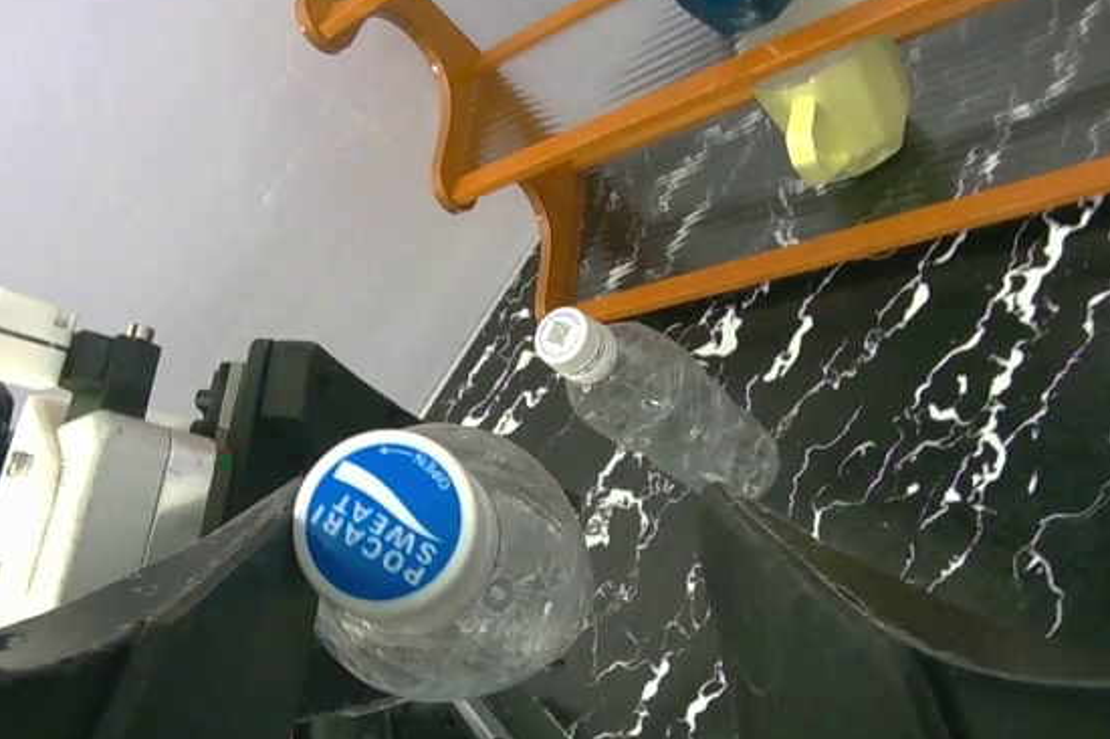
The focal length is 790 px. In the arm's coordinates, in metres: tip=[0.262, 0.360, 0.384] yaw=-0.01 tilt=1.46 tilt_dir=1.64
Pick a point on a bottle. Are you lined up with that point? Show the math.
Bottle: pixel (438, 542)
Where the gripper would land, going straight down: (511, 501)
Gap right in the image ≈ 0.009 m, after correcting for the viewing angle (in raw pixels, the point is left of the landing spot)
Gap up in the image ≈ -0.020 m
Image right, in the arm's axes = (cos(yaw), sin(yaw)) = (cos(-0.01), sin(-0.01)) = (1.000, -0.010)
Image up, in the arm's axes = (-sin(yaw), cos(yaw)) = (0.010, 1.000)
Move = gap right · image right + gap up · image up = 0.009 · (1.000, -0.010) + (-0.020) · (0.010, 1.000) = (0.009, -0.020) m
New position = tip + move = (0.262, 0.360) + (0.009, -0.020) = (0.271, 0.340) m
Distance to move = √(0.009² + (-0.020)²) = 0.022 m
Lined up (within 0.02 m)? 0.022 ≥ 0.02, so no
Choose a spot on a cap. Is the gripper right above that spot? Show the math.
Cap: pixel (394, 521)
Where the gripper would land, going straight down: (511, 501)
Gap right in the image ≈ 0.004 m
Gap up in the image ≈ -0.017 m
Image right, in the arm's axes = (cos(yaw), sin(yaw)) = (cos(-0.01), sin(-0.01)) = (1.000, -0.010)
Image up, in the arm's axes = (-sin(yaw), cos(yaw)) = (0.010, 1.000)
Move = gap right · image right + gap up · image up = 0.004 · (1.000, -0.010) + (-0.017) · (0.010, 1.000) = (0.004, -0.017) m
New position = tip + move = (0.262, 0.360) + (0.004, -0.017) = (0.266, 0.343) m
Distance to move = √(0.004² + (-0.017)²) = 0.017 m
Lined up (within 0.02 m)? 0.017 < 0.02, so yes
